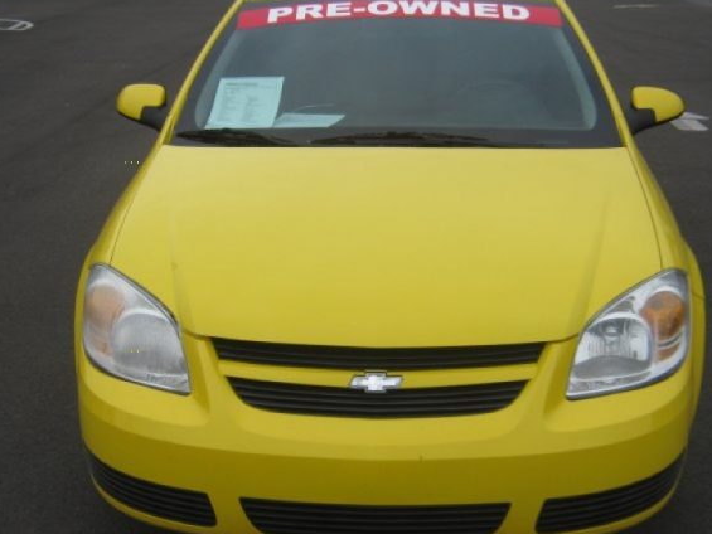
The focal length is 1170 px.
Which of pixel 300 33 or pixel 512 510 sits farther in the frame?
pixel 300 33

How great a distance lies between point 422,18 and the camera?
4.72 m

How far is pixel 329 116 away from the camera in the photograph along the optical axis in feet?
13.9

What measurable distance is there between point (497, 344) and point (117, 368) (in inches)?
39.7

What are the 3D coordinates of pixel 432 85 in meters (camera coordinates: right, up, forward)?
(0.29, 0.68, 4.39)

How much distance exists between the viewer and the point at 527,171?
3.77 meters

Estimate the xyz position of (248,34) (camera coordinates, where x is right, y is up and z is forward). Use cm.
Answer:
(-43, 93, 473)

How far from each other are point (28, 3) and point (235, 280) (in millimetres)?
25703

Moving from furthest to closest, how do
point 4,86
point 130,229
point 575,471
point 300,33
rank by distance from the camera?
point 4,86, point 300,33, point 130,229, point 575,471

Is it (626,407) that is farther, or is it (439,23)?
(439,23)

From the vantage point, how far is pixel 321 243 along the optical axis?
3285 mm

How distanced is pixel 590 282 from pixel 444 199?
621 mm

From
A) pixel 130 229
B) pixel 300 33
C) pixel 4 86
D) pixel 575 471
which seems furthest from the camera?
pixel 4 86

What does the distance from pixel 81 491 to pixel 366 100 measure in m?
1.72

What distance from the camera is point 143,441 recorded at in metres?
2.96

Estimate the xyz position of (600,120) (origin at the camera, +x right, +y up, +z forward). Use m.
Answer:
(0.87, 0.52, 4.17)

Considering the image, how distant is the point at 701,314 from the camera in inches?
133

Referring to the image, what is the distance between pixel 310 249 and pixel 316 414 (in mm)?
566

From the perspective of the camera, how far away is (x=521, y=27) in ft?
15.3

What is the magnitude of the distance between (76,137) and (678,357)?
8188 mm

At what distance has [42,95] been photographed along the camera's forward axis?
42.9 feet

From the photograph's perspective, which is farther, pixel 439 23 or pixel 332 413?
pixel 439 23

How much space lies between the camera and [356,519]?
287cm
